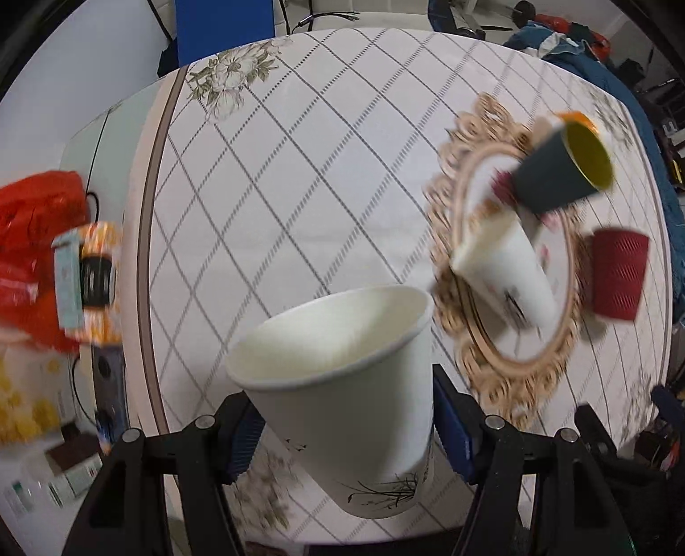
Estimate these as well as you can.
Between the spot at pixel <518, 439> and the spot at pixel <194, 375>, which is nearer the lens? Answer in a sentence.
Depth-wise, of the spot at pixel <194, 375> and the spot at pixel <518, 439>, the nearer is the spot at pixel <518, 439>.
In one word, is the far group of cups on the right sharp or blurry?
Blurry
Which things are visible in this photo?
Several cups, a patterned tablecloth, black gripper jaws, a red plastic bag and assorted items around the table are visible.
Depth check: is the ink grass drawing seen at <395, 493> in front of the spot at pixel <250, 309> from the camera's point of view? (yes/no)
Yes
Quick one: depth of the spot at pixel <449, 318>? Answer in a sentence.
In this image, the depth of the spot at pixel <449, 318> is roughly 9.6 inches.
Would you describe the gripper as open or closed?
The gripper is partly open, with its jaws apart on either side of a white paper cup.
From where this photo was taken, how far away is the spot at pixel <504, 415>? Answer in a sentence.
As far as I can tell, the spot at pixel <504, 415> is 9.2 inches from the camera.
